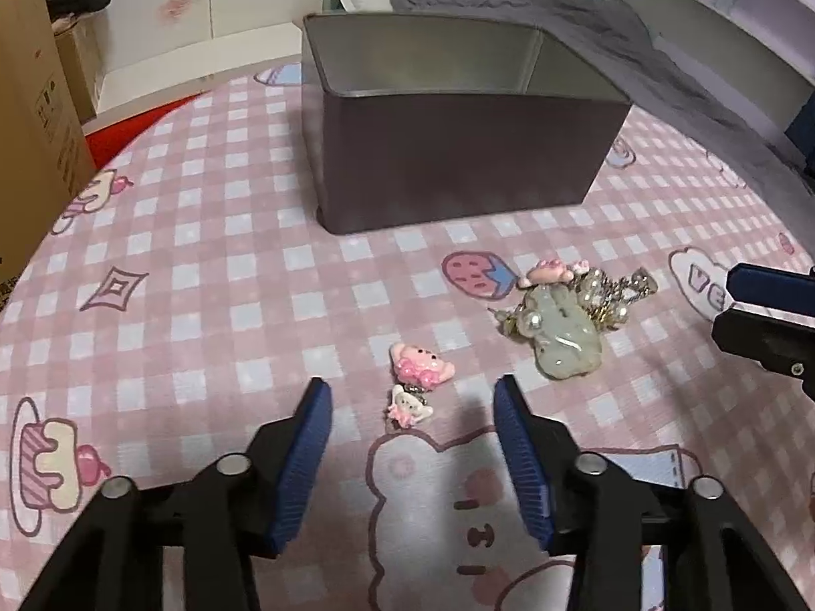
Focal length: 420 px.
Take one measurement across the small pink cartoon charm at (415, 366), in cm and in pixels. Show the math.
True size ≈ 2.2 cm
Endpoints: (392, 360), (452, 377)
Size in pixels = √((452 - 392)² + (377 - 360)²) = 62 px
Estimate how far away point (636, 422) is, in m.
0.138
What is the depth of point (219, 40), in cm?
99.8
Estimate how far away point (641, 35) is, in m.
1.212
